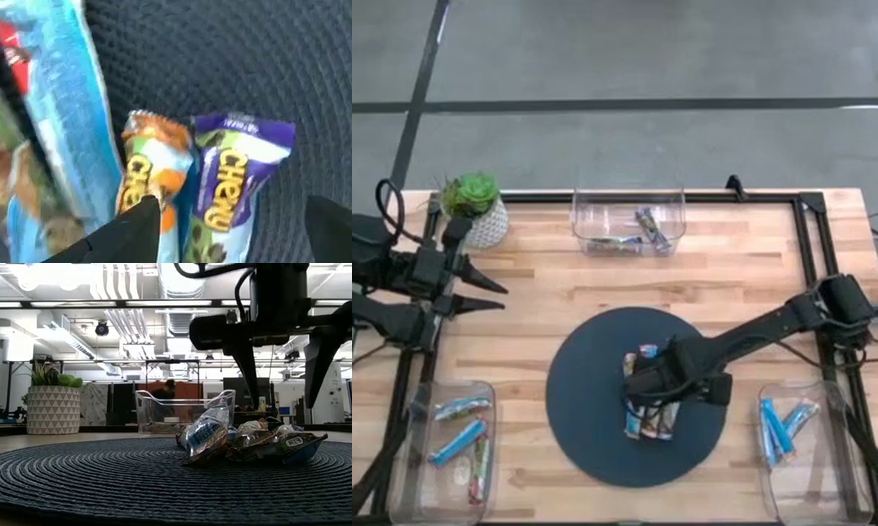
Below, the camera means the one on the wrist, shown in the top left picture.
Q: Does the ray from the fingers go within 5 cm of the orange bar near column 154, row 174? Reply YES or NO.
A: YES
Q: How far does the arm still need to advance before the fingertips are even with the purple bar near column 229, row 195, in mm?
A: About 17 mm
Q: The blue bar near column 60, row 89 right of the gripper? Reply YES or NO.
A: NO
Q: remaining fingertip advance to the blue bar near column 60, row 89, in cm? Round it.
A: About 2 cm
